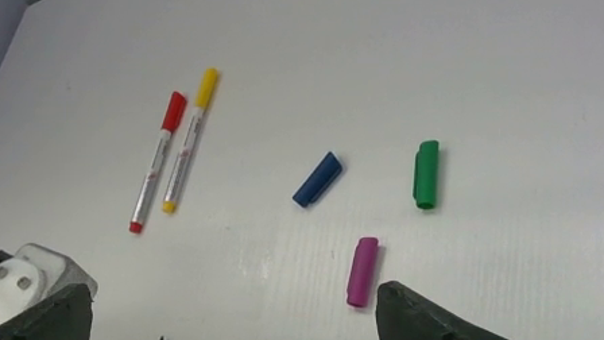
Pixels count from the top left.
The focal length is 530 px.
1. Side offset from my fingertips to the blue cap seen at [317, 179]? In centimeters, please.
5.6 cm to the right or so.
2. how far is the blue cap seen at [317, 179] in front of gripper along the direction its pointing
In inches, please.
6.9 in in the pointing direction.
